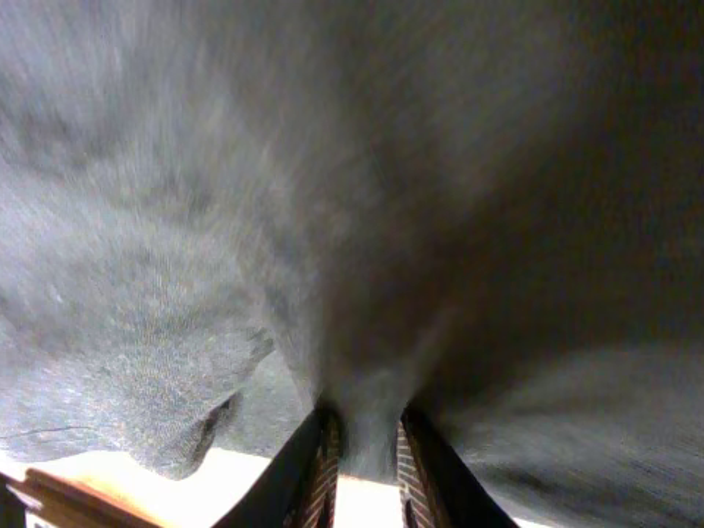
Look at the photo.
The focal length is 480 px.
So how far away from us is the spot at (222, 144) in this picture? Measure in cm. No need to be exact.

9 centimeters

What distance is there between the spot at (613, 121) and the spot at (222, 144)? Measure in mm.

63 millimeters

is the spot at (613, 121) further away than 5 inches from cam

no

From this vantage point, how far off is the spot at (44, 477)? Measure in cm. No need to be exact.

41 centimeters

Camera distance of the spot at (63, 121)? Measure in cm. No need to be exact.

9 centimeters

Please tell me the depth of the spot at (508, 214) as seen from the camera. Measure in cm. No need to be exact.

8 centimeters

